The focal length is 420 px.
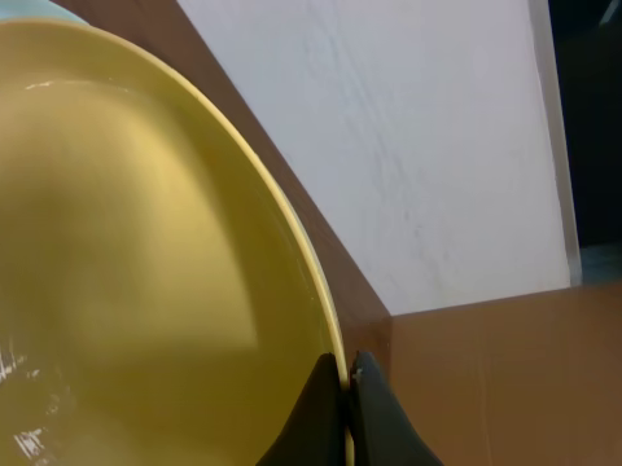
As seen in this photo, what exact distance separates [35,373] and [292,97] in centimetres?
47.6

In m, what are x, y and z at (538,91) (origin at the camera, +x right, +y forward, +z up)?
(0.290, 0.516, 0.181)

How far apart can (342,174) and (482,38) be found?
0.265m

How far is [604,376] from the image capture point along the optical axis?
0.645 meters

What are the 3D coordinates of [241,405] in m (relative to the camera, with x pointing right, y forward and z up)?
(-0.020, 0.123, -0.050)

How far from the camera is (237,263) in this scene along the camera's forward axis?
4.71 inches

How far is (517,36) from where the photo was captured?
470 millimetres

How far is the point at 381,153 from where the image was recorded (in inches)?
23.96

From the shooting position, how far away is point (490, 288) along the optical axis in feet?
2.628

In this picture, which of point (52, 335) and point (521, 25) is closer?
point (52, 335)

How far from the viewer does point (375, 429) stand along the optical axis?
0.061 m

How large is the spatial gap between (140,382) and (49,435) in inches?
1.51

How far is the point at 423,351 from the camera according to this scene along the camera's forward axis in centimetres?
82.0

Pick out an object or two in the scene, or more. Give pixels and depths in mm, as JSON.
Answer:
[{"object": "yellow plate", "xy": [93, 259], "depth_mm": 134}]

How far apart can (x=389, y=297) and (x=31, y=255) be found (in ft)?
2.552

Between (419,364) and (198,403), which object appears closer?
(198,403)

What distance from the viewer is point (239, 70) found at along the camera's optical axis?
53.8cm
